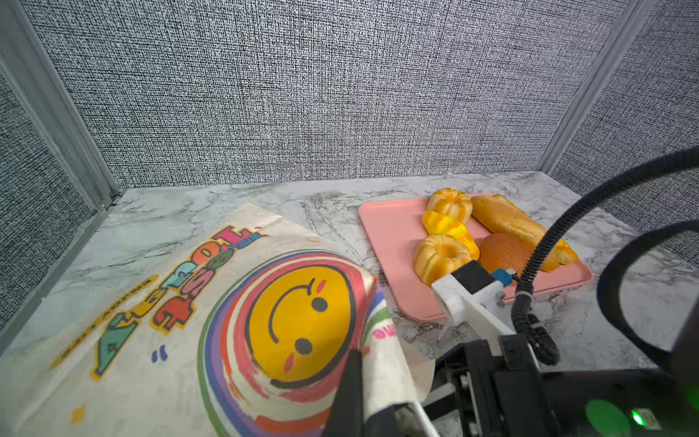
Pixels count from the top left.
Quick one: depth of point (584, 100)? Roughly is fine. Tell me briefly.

The range from the camera to point (584, 100) is 71 cm.

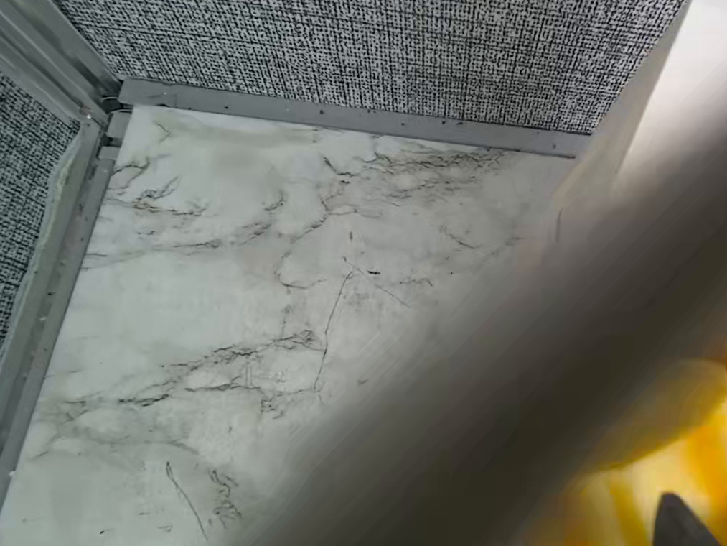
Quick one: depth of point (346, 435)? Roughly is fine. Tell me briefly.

The range from the camera to point (346, 435) is 35 cm.

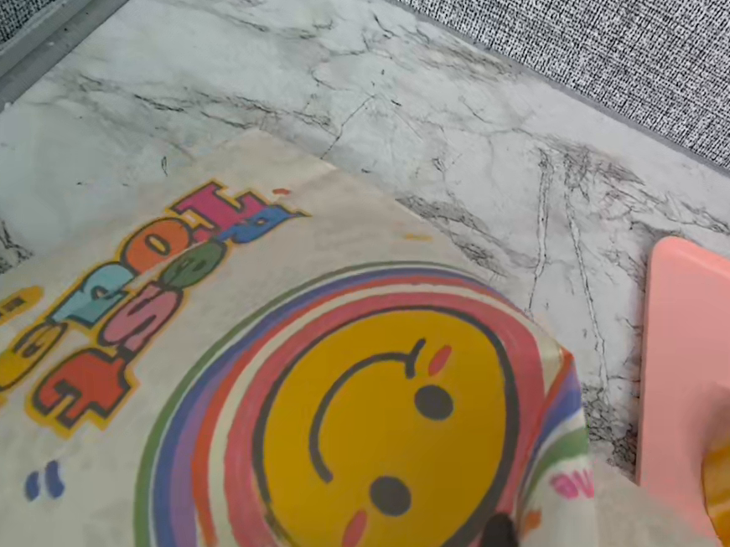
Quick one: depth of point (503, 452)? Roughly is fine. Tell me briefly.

The range from the camera to point (503, 452) is 12 cm.

